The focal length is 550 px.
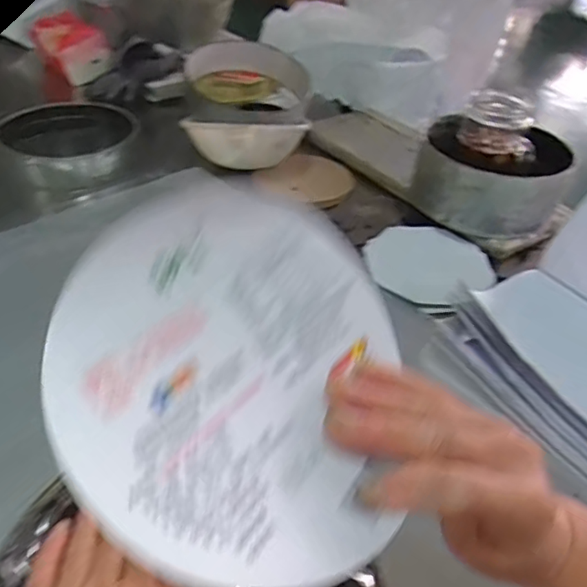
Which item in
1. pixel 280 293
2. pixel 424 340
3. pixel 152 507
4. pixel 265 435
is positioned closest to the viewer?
pixel 152 507

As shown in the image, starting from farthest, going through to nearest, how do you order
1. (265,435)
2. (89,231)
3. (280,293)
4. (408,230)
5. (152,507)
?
(408,230) → (89,231) → (280,293) → (265,435) → (152,507)

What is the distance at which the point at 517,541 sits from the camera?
0.220 meters

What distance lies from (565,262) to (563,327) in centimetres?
7.0

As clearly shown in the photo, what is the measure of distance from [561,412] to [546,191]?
26.1cm

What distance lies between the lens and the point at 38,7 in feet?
3.653

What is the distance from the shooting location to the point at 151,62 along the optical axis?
103.0 cm

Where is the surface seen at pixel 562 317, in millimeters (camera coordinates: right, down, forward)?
(290, 26, 603)

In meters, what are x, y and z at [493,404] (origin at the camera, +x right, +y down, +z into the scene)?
(0.179, 0.099, 0.497)

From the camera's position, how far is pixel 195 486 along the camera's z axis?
0.631ft

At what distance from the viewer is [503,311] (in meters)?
0.596

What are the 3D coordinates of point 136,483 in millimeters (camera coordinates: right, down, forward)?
(-53, 64, 184)

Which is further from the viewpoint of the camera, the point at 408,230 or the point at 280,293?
the point at 408,230

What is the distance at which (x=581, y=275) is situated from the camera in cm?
60.3

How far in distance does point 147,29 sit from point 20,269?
0.623m

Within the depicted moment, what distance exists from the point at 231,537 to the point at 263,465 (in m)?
0.029

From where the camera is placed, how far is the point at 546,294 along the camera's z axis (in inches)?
24.47

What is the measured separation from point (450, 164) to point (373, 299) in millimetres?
418

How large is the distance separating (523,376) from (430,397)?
278 mm

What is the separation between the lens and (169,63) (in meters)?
1.009

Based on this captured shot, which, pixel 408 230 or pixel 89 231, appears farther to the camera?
pixel 408 230

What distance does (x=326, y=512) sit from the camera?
206 mm

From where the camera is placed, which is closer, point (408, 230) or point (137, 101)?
point (408, 230)
